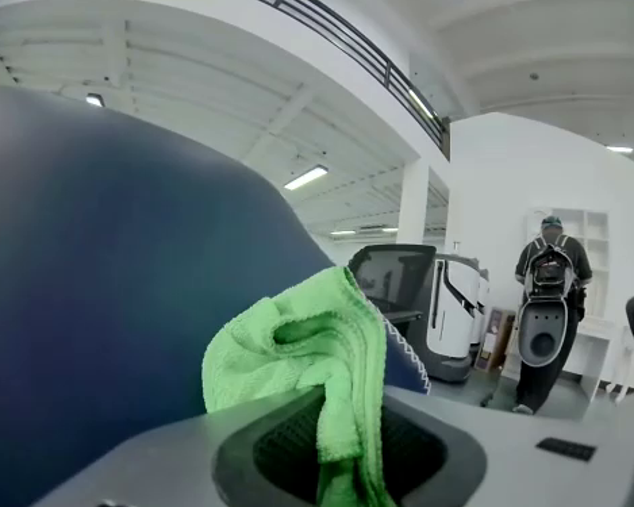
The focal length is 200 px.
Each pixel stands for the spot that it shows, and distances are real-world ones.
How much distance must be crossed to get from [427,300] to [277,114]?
2708 mm

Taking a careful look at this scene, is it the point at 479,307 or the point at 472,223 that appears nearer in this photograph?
the point at 479,307

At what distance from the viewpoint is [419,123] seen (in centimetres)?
266.8

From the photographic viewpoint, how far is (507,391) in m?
1.024

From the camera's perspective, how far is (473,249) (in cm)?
245.0

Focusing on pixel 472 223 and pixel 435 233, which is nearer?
pixel 472 223

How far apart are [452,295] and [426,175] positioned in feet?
5.662

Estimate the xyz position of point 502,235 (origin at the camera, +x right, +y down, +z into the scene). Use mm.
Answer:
(2460, -333, 2153)

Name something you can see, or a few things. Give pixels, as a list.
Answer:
- cloth (308, 349)

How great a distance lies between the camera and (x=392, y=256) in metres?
1.078

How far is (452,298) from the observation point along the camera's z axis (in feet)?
4.657

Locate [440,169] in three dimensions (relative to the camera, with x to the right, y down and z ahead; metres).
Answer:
(1.762, -1.294, 2.663)

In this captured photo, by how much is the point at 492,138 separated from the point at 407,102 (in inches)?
57.35

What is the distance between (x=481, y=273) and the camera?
74.84 inches

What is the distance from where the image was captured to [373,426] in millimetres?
64

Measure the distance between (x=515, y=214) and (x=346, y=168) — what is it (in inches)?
107.07

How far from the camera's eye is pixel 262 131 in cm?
280.0
